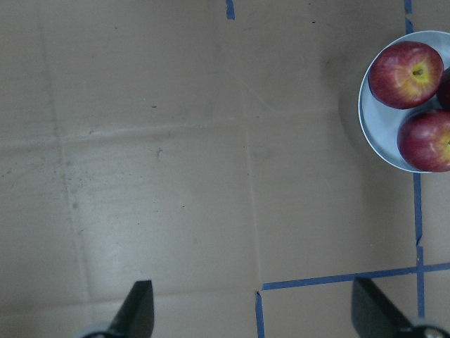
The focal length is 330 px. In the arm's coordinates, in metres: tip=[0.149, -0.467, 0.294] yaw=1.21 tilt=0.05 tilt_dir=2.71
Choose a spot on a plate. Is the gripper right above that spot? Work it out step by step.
Plate: pixel (380, 120)
Where the gripper would land: (235, 201)
Error right in the picture ≈ 0.197 m
Error up in the picture ≈ 0.110 m
Picture right, in the arm's axes = (cos(yaw), sin(yaw)) = (cos(1.21), sin(1.21)) = (0.353, 0.936)
Picture up, in the arm's axes = (-sin(yaw), cos(yaw)) = (-0.936, 0.353)
Move = error right × picture right + error up × picture up = 0.197 × (0.353, 0.936) + 0.110 × (-0.936, 0.353) = (-0.033, 0.223) m
Goal = tip + move = (0.149, -0.467) + (-0.033, 0.223) = (0.116, -0.244) m
Distance to move = √((-0.033)² + 0.223²) = 0.225 m
Lined up (within 0.02 m)? 0.225 ≥ 0.02, so no
